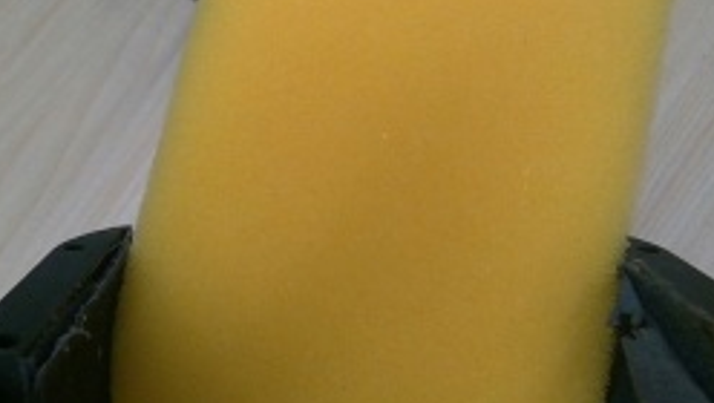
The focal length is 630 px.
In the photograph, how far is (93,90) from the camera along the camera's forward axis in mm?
270

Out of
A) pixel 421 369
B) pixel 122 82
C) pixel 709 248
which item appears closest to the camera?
pixel 421 369

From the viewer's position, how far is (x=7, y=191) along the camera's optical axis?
0.255 m

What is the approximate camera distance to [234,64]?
0.087 meters

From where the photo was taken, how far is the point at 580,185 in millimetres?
86

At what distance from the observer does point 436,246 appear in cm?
8.3

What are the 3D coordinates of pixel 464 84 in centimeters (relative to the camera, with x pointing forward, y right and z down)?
(8.6, 1.4, -1.5)

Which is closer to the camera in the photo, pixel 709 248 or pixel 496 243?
pixel 496 243

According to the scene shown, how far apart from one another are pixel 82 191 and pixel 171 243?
0.622ft

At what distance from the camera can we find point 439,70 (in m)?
0.086

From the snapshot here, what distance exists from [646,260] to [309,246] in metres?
0.046

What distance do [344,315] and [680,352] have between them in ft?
0.135

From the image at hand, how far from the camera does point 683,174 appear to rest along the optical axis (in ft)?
0.754

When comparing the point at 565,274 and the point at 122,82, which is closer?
the point at 565,274

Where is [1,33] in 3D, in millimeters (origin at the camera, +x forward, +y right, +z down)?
(288, -170, -81)

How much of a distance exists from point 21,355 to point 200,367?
25 millimetres

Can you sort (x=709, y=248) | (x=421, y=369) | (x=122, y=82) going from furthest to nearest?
1. (x=122, y=82)
2. (x=709, y=248)
3. (x=421, y=369)

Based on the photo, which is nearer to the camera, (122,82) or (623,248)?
(623,248)

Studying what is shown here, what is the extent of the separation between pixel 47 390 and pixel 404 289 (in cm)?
4.5

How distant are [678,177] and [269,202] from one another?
19.2 cm

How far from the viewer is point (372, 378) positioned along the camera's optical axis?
0.266 ft

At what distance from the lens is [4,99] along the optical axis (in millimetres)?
273

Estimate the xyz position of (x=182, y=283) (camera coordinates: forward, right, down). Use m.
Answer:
(0.083, -0.024, 0.011)
